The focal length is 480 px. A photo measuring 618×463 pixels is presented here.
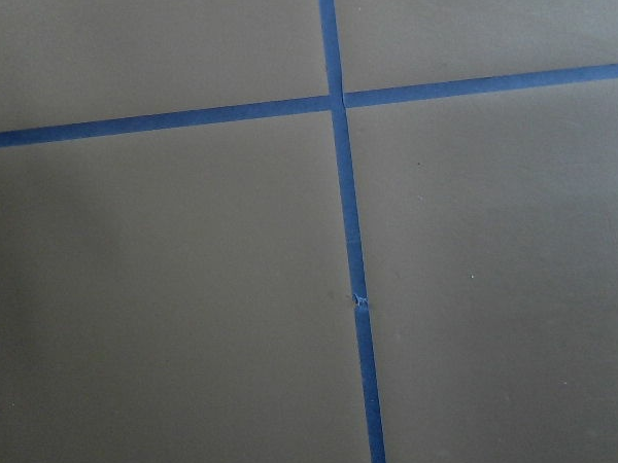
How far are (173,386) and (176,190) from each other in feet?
0.43

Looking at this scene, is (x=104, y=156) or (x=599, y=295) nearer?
(x=104, y=156)

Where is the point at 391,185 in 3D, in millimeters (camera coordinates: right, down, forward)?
(55, -30, 319)

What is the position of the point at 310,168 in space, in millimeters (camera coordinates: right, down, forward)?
(1, -42, 316)

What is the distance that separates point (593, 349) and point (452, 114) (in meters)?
0.19

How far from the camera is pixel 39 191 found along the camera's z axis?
0.31 meters

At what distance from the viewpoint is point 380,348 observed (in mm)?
325

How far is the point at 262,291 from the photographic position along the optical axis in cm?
31.9

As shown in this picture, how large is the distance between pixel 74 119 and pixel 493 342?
0.32m

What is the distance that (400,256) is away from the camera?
0.32 m

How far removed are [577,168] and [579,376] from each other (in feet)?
0.47

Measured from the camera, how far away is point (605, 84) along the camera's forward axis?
0.32 m

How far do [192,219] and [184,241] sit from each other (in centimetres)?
1.5

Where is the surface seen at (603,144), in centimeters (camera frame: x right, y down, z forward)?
(19.8, -5.9, 32.5)

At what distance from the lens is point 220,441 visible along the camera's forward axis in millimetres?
324

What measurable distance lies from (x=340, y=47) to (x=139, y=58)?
0.426ft

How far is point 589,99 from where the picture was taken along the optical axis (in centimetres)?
32.2

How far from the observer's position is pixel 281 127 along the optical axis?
0.31m

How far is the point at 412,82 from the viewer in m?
0.32

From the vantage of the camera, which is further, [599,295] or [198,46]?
[599,295]
